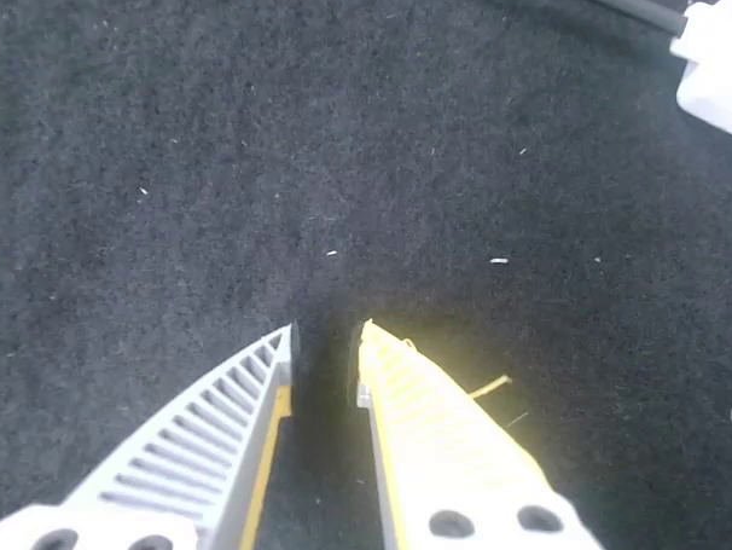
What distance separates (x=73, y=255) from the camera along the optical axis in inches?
4.96

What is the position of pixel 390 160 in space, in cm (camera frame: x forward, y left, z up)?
(13.1, -0.6, 2.7)

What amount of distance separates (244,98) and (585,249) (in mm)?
89

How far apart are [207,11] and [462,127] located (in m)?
0.07

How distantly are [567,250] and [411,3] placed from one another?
0.230ft

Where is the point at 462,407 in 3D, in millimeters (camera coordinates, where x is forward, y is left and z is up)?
(96, -17, -23)

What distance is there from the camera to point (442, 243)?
13.1cm

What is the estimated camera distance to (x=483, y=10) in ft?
0.43

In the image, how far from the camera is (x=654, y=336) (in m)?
0.13

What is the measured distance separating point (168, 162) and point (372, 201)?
49 mm

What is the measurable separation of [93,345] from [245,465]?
0.06 m

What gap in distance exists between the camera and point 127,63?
127mm

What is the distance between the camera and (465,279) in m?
0.13

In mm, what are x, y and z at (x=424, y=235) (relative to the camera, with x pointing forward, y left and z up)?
(131, -14, 10)

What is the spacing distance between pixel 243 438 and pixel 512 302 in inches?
2.84

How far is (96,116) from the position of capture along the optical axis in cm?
12.7

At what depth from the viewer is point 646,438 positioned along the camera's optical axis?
0.437 feet

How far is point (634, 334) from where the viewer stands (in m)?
0.13
